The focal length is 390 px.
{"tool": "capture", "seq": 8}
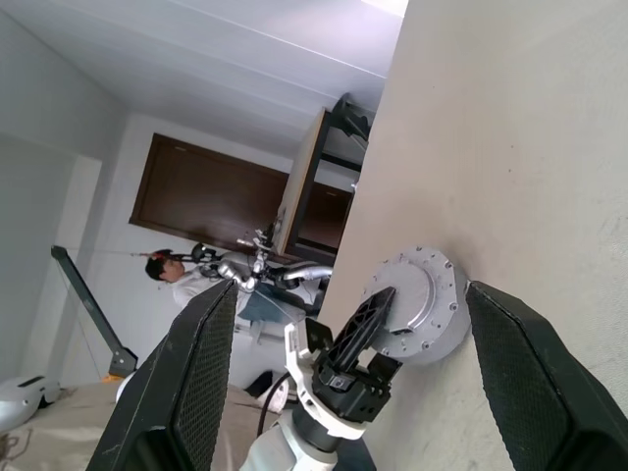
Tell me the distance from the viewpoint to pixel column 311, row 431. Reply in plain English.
Pixel column 311, row 431 sits 29.2 centimeters from the camera.

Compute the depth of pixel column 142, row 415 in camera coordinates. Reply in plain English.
Relative to the camera, pixel column 142, row 415 sits at a depth of 6.2 centimeters.

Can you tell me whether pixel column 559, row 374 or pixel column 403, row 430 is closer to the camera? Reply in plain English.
Of the two, pixel column 559, row 374 and pixel column 403, row 430, the one nearest the camera is pixel column 559, row 374.

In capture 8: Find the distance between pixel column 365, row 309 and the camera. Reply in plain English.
In camera coordinates, pixel column 365, row 309 has a depth of 30.6 centimeters.

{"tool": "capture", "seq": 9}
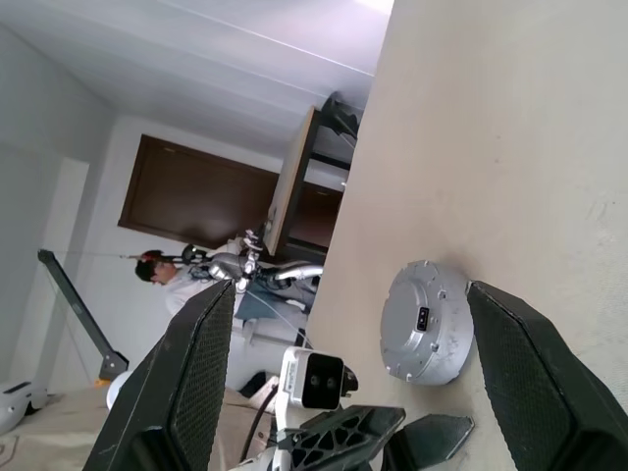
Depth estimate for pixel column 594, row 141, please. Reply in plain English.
The depth of pixel column 594, row 141 is 20.0 centimeters.

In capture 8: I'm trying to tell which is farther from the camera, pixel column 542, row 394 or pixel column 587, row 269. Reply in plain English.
Comparing how far pixel column 542, row 394 and pixel column 587, row 269 are from the camera, the farther is pixel column 587, row 269.

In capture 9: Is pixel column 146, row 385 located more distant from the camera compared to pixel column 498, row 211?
no

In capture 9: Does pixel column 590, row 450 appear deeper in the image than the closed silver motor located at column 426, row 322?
no

